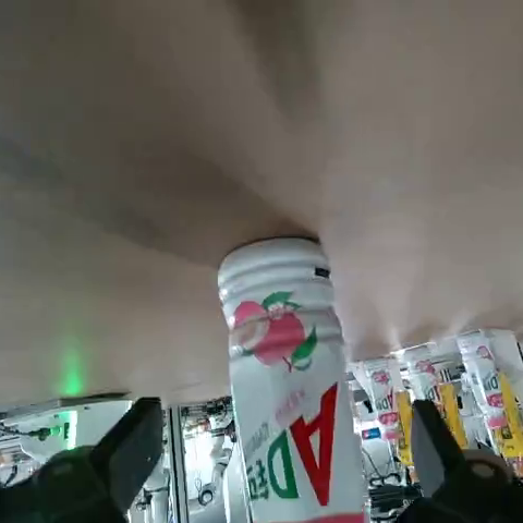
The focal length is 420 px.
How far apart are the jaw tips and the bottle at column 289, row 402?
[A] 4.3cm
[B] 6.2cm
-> [A]
